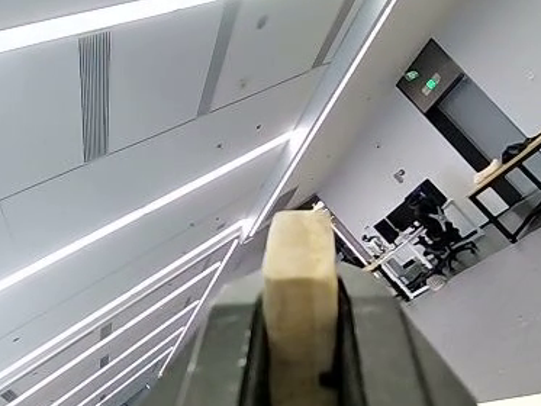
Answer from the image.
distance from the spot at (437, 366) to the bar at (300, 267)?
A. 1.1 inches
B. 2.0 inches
A. 1.1 inches
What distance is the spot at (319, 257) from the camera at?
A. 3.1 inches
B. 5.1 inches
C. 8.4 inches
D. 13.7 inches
A. 3.1 inches
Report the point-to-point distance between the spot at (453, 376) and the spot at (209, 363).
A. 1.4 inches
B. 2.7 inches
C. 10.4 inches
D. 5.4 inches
A. 1.4 inches
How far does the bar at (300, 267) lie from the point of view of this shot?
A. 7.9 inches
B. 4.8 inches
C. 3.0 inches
C. 3.0 inches
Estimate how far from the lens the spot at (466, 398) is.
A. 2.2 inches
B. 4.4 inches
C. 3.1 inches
A. 2.2 inches
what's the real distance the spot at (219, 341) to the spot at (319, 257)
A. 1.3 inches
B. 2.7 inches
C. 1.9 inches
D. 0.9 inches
D. 0.9 inches
